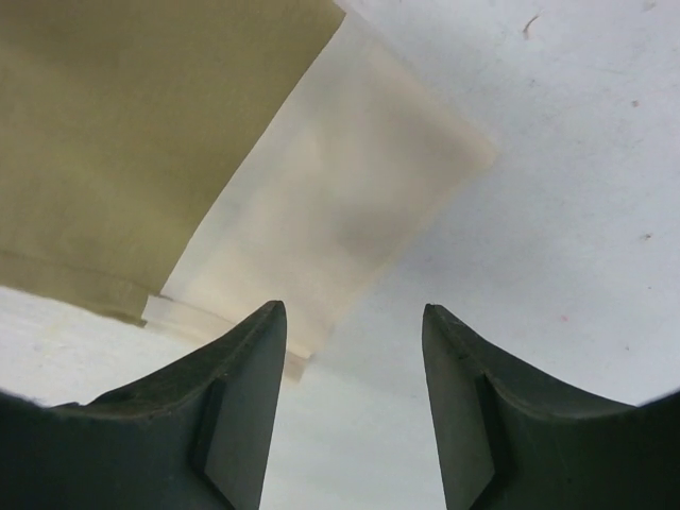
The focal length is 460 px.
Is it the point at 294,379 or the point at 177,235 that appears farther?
the point at 294,379

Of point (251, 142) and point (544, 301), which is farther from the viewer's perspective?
point (544, 301)

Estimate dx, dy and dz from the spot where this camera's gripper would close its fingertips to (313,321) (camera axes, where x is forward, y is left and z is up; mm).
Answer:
(66, 16, -13)

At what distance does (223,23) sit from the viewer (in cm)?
15.0

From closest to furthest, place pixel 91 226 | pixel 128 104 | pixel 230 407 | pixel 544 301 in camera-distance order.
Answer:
1. pixel 230 407
2. pixel 128 104
3. pixel 91 226
4. pixel 544 301

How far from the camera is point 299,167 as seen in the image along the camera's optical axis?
0.178 metres

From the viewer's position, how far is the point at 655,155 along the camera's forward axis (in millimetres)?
182

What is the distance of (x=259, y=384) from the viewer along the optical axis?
0.109 meters

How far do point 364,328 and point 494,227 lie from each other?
0.248 ft

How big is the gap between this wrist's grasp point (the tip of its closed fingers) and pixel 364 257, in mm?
53

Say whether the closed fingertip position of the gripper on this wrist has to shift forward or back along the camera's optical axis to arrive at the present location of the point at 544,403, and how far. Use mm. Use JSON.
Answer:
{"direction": "back", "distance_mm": 84}

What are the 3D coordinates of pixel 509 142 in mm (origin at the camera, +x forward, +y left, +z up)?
(177, -67, 44)

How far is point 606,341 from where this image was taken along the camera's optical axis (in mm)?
231

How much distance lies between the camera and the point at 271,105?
164 millimetres

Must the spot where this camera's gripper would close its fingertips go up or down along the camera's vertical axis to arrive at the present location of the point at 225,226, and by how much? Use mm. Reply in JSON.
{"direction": "up", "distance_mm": 29}

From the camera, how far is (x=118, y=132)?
0.164 meters

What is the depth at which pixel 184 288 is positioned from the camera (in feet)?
0.663

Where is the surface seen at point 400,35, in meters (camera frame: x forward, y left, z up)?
(0.157, -0.021, 0.075)

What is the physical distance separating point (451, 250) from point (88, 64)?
151 mm

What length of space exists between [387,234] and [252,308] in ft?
0.228

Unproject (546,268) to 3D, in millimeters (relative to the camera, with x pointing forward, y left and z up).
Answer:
(207, -95, -6)

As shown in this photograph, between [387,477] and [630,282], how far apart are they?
177 mm

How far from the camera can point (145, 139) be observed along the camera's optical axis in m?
0.165

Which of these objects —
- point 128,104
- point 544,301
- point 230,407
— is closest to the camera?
point 230,407

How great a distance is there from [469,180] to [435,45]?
5.3 centimetres

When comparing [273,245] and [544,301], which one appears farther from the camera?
[544,301]

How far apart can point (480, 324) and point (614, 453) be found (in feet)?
0.607
